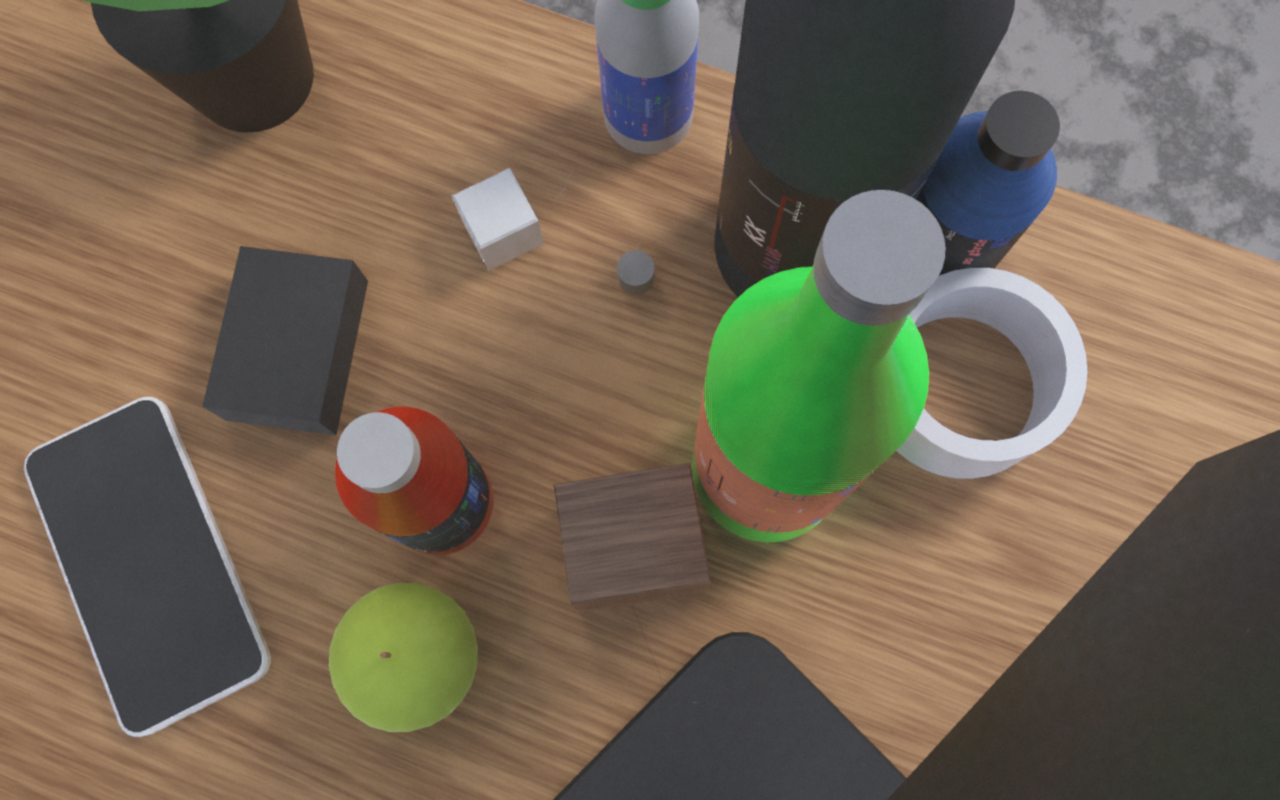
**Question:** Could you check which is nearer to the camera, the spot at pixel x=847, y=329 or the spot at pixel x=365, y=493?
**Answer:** spot at pixel x=847, y=329

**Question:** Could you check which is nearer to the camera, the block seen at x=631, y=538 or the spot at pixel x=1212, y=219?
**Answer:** block seen at x=631, y=538

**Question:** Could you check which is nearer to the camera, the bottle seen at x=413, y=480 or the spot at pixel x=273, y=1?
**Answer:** bottle seen at x=413, y=480

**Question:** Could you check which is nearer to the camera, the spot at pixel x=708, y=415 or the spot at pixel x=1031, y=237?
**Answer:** spot at pixel x=708, y=415

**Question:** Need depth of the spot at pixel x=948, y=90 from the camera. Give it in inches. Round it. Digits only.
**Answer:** 14

